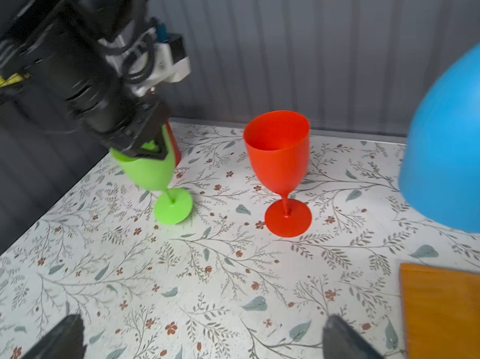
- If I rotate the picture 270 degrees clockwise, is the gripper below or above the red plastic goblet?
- Below
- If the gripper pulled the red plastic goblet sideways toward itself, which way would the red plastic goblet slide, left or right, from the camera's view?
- Left
